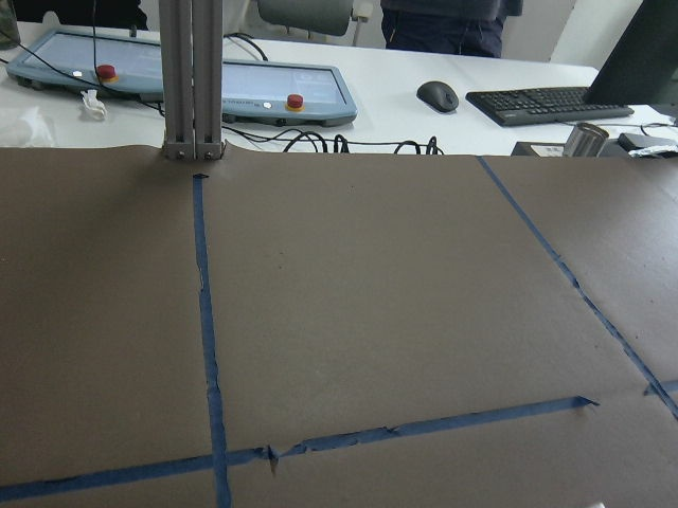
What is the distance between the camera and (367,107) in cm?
102.3

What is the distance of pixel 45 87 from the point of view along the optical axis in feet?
2.780

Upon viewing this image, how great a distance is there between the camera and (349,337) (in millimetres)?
438

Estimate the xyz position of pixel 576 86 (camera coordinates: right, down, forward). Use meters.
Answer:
(0.615, -0.443, 1.275)

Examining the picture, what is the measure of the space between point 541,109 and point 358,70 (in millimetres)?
430

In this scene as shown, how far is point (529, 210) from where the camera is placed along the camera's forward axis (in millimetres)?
642

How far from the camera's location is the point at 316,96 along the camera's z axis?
0.948 metres

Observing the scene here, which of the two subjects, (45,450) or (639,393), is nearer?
(45,450)

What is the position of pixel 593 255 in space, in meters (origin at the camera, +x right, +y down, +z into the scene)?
(0.306, -0.001, 0.593)

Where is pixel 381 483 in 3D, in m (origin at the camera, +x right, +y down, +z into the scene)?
(0.030, 0.160, 0.347)

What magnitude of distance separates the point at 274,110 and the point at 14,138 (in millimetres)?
405

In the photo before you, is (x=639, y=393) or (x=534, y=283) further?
(x=534, y=283)

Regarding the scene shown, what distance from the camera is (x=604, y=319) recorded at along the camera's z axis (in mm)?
512

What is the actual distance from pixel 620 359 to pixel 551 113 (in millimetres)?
794

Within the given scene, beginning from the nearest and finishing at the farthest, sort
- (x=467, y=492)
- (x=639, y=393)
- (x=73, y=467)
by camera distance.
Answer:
(x=73, y=467), (x=467, y=492), (x=639, y=393)

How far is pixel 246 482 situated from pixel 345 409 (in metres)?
0.092

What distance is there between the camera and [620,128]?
45.32 inches

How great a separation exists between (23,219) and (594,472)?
0.553 meters

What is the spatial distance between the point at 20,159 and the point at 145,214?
16.7cm

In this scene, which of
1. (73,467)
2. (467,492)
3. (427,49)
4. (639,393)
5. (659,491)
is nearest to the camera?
(73,467)

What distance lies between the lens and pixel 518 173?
712 mm

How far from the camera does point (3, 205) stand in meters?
0.487

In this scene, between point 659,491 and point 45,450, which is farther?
point 659,491
